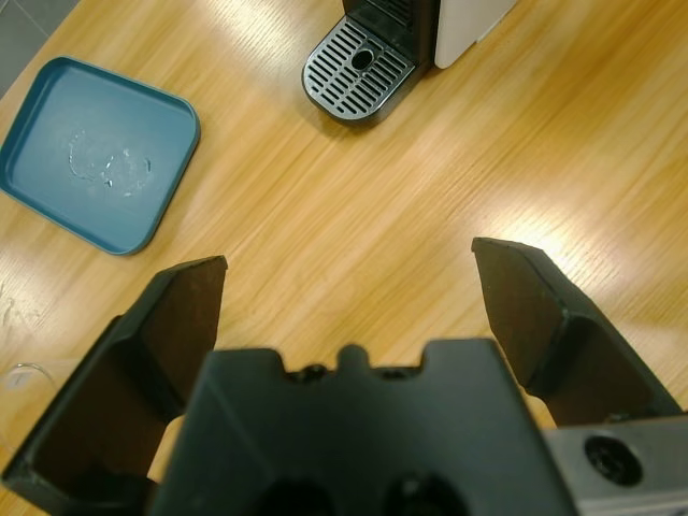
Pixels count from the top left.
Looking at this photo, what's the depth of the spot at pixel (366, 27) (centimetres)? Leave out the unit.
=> 27.3
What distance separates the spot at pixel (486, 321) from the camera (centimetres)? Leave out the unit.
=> 26.1
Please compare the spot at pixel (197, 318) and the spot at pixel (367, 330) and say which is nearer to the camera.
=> spot at pixel (197, 318)
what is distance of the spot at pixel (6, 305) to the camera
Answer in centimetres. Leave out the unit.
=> 34.4
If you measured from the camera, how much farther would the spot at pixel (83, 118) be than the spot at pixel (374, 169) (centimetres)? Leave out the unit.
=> 5.6
